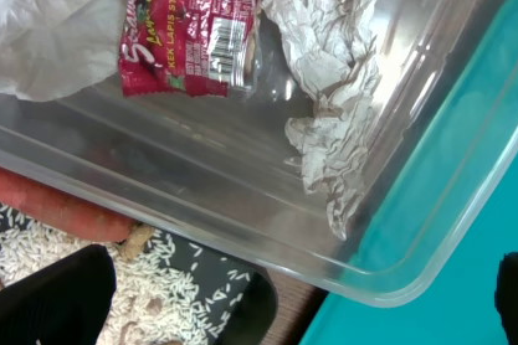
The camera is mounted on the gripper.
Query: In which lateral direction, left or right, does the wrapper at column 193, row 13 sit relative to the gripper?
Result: Left
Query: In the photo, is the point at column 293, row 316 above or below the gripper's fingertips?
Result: Below
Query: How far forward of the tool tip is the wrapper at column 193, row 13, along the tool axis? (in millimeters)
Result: Approximately 133 millimeters
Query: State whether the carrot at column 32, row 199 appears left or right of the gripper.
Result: Left
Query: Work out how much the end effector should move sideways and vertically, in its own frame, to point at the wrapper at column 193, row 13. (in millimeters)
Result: 56 millimeters to the left, 34 millimeters up
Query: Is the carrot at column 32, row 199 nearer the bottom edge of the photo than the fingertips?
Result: No
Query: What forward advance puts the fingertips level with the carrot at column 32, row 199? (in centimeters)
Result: Approximately 9.6 centimeters
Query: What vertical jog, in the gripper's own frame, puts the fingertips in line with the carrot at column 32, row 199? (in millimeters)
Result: 52 millimeters down
